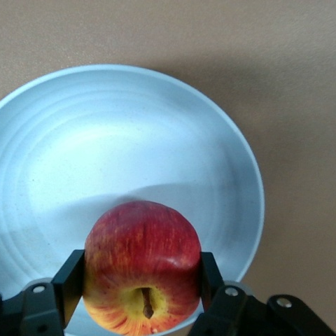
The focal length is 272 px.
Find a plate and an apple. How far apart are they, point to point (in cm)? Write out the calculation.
Plate: pixel (73, 154), depth: about 18.1 cm
Apple: pixel (142, 262), depth: about 12.8 cm
Offset across the image: about 7.3 cm
Depth offset = 18.1 - 12.8 = 5.3 cm
Total distance = sqrt(offset across the image^2 + depth offset^2) = sqrt(7.3^2 + 5.3^2) = 9.0 cm
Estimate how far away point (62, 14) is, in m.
0.161
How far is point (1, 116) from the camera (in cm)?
15.6
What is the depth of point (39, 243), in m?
0.199
